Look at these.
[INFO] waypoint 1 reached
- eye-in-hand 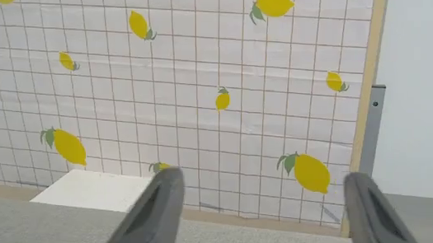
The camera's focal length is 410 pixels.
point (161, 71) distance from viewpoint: 87.7 cm
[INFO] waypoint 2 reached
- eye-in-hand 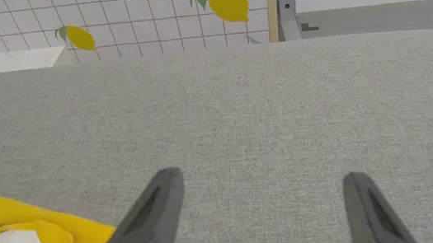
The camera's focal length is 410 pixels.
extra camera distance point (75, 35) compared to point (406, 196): 68.6 cm
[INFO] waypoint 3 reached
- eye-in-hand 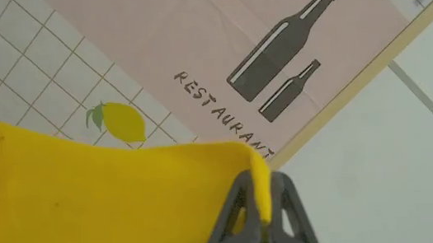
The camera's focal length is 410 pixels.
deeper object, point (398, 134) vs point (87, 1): Point (398, 134)
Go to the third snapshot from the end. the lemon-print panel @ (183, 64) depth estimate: 86.2 cm
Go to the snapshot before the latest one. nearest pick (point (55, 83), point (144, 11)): Point (55, 83)
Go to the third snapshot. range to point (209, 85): 54.4 cm
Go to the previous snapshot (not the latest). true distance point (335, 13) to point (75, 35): 62.3 cm
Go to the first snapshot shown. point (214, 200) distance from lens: 95.1 cm
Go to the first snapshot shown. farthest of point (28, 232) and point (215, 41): Point (215, 41)
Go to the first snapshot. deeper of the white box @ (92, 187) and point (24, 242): The white box @ (92, 187)
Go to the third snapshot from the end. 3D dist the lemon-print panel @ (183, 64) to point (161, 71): 5.0 cm
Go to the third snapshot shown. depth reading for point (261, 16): 51.6 cm
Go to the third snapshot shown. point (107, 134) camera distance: 57.2 cm
